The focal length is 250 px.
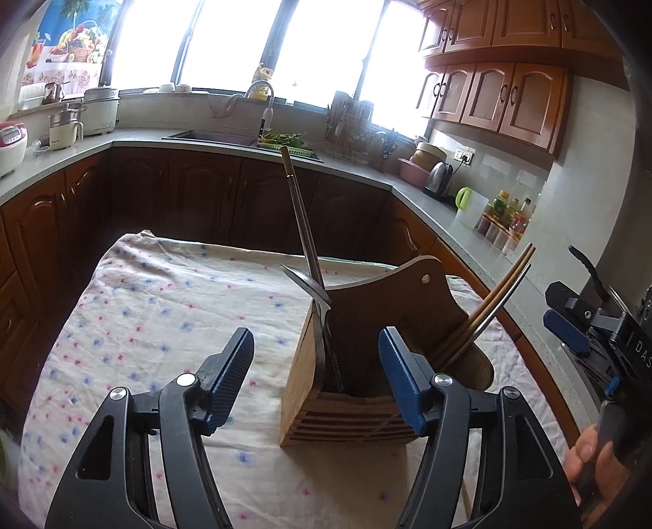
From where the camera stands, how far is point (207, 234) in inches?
46.75

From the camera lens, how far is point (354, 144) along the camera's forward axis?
1.371m

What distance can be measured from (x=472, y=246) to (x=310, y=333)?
0.779 m

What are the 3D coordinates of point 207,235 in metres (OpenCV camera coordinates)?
(-0.540, -0.160, 1.194)

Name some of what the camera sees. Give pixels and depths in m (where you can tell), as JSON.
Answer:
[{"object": "kettle", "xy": [438, 177], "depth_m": 1.227}, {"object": "sink", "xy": [212, 136]}, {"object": "wooden utensil holder", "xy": [346, 374]}, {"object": "metal spoon", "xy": [309, 285], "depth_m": 0.136}, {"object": "cloth-covered table", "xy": [163, 309], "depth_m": 0.277}]

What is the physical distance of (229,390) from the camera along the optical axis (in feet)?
0.271

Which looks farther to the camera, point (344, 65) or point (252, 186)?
point (344, 65)

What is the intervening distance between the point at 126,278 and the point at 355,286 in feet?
1.064

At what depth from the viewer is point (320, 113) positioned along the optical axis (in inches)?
54.27

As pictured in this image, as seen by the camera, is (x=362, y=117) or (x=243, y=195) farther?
(x=362, y=117)

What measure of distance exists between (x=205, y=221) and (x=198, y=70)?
1.215 m

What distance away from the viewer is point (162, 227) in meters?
1.123

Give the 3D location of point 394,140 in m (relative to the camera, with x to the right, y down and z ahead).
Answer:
(0.497, -0.778, 1.355)

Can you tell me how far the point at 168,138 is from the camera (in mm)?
961

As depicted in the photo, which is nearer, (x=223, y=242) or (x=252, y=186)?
(x=252, y=186)

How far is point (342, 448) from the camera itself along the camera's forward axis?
199 mm

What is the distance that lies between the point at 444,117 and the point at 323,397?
1.559 metres

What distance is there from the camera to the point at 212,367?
8.3 cm
